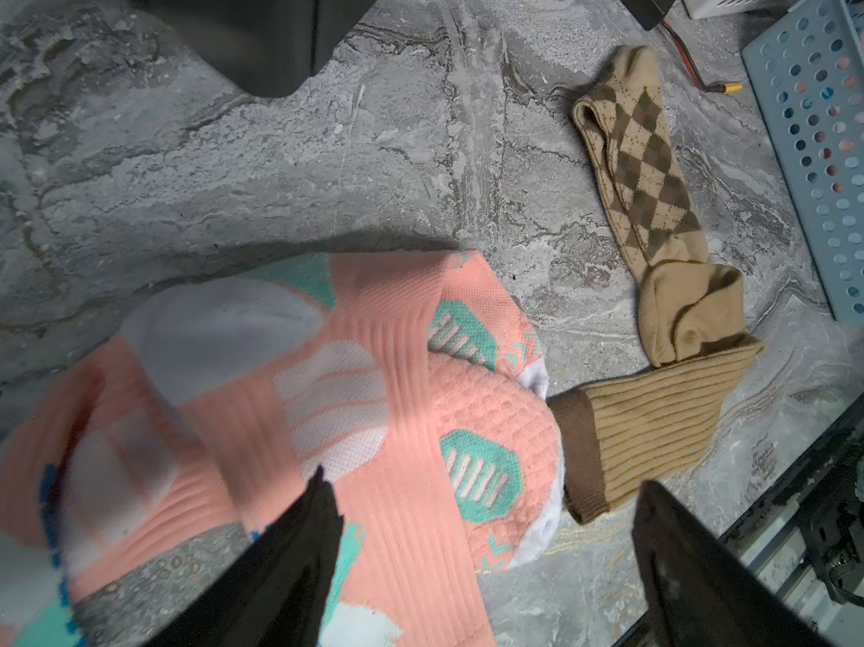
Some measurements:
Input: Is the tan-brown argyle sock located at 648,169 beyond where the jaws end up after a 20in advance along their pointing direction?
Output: no
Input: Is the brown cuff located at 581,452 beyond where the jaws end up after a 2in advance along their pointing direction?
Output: yes
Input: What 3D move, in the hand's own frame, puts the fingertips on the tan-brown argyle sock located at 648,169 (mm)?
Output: The fingertips will meet the tan-brown argyle sock located at 648,169 after a gripper-frame move of 120mm right, 25mm up and 239mm forward.
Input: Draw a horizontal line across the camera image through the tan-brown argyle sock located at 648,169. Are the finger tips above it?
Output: No.
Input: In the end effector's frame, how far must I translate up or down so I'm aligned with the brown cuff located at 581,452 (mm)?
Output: The up/down offset of the brown cuff located at 581,452 from the tool axis, in the end effector's frame, is 108mm down.
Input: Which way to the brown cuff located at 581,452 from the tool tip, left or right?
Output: For alignment with the brown cuff located at 581,452, the direction of travel is right.
